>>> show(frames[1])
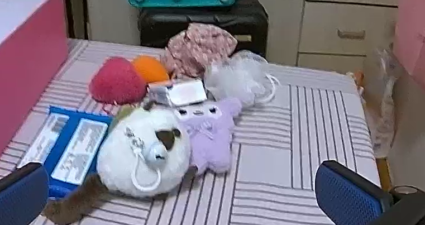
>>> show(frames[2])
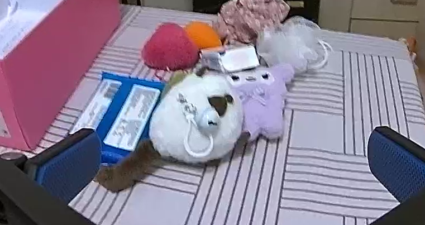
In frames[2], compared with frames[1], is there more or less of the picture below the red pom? more
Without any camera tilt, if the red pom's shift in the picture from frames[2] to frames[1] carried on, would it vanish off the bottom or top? bottom
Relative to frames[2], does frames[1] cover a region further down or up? up
